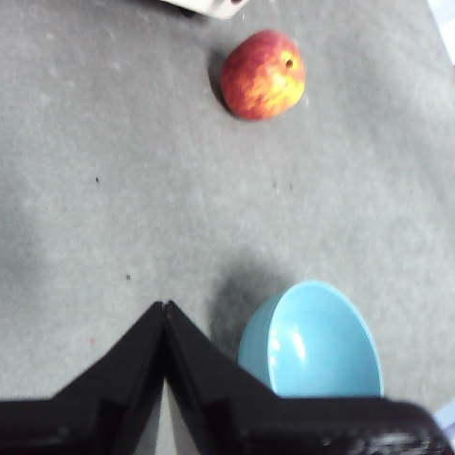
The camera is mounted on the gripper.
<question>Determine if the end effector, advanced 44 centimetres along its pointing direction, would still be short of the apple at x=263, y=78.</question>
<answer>no</answer>
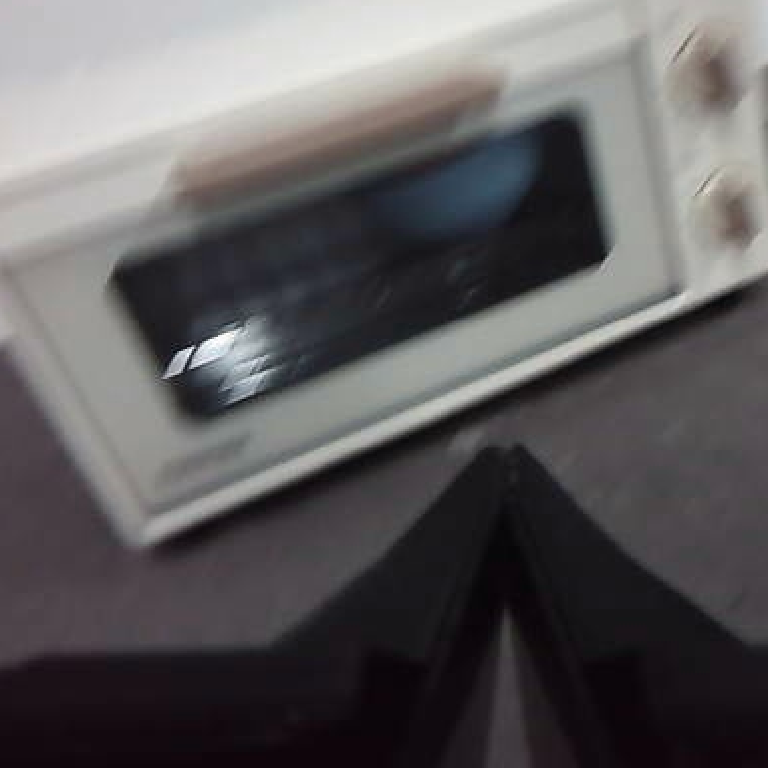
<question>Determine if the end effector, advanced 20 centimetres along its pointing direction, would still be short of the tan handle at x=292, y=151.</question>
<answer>yes</answer>
